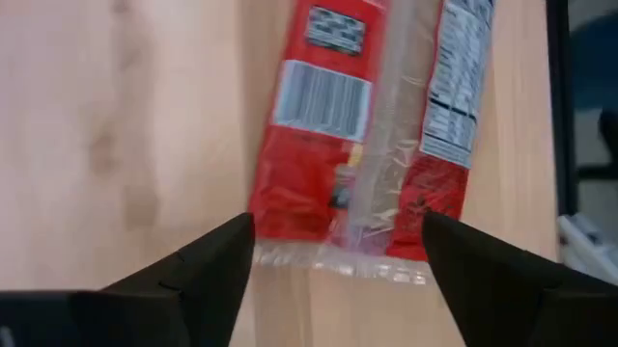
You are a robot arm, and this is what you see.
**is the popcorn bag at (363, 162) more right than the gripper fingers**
Yes.

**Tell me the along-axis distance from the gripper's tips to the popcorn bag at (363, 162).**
Around 35 mm to go.

